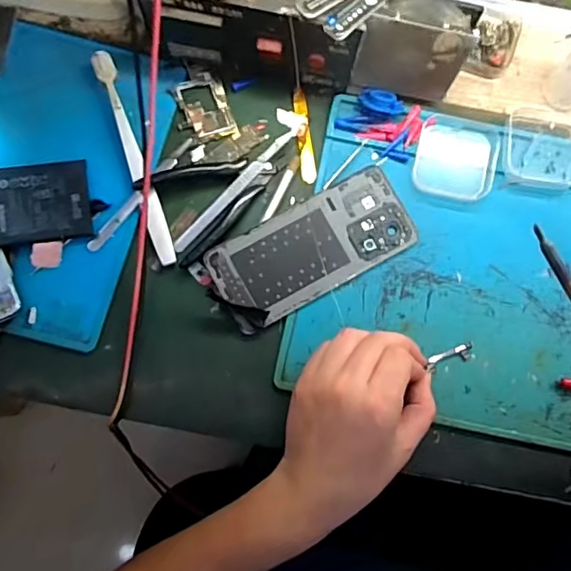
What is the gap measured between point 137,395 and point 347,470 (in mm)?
161

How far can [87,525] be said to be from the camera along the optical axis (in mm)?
1137

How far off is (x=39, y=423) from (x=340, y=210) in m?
0.909

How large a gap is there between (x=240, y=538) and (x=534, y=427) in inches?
8.89

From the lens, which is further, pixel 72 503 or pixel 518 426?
pixel 72 503

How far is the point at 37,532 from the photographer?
109.3 cm

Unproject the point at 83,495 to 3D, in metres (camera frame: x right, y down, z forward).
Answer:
(-0.425, 0.442, 1.134)

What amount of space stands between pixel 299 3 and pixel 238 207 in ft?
0.496

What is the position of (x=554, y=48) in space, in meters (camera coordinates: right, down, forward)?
(0.233, -0.204, 0.465)

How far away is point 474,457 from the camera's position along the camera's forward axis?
1.293 feet

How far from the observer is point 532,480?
390 mm

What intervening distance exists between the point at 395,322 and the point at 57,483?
0.963m

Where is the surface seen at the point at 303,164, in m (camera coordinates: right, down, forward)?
(0.015, -0.098, 0.438)

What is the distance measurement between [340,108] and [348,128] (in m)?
0.018

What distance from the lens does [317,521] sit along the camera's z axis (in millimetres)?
343

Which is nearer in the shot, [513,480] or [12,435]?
[513,480]

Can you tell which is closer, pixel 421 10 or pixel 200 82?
pixel 421 10

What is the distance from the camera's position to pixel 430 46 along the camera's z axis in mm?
415

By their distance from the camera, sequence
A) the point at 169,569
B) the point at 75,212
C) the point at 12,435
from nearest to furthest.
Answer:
the point at 169,569
the point at 75,212
the point at 12,435

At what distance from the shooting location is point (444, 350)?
1.334 ft

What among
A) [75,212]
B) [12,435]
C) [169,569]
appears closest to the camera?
[169,569]

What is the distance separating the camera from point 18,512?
1.071m

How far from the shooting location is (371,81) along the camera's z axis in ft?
1.434
